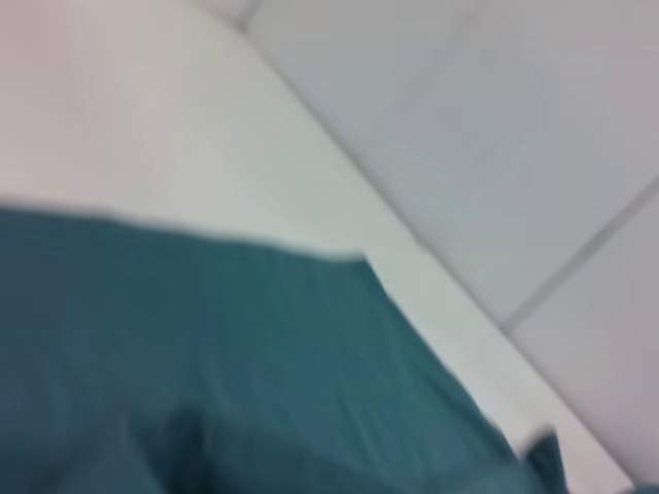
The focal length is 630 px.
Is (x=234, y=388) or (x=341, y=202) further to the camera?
(x=341, y=202)

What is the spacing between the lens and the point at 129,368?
0.355 m

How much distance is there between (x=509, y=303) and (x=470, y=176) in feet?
0.689

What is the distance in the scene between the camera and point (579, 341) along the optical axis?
0.902 m

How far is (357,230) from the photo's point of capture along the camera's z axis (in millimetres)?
849

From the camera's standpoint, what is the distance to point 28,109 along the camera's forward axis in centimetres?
49.5

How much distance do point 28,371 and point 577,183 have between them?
2.661 ft

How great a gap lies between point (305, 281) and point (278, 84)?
2.196ft

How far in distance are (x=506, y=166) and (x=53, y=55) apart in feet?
2.161

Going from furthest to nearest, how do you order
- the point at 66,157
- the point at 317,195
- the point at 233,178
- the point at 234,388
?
the point at 317,195
the point at 233,178
the point at 66,157
the point at 234,388

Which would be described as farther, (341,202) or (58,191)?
(341,202)

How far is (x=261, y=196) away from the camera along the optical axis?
0.696 m

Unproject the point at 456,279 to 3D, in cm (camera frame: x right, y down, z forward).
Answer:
(21.5, 4.5, 100.5)

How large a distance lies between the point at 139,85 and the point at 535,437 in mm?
595

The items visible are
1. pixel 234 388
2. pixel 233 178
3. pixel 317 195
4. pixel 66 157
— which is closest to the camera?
pixel 234 388

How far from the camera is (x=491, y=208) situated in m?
0.984

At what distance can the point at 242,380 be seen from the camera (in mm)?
418

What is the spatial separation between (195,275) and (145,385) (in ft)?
0.447

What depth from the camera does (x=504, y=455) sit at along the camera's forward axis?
609 millimetres

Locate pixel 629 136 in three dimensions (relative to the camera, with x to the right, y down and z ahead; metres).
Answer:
(0.427, -0.160, 0.882)

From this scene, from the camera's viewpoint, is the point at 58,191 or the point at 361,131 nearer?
the point at 58,191

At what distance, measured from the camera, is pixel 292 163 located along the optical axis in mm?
872

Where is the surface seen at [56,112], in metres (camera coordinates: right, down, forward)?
(-0.219, -0.114, 0.521)
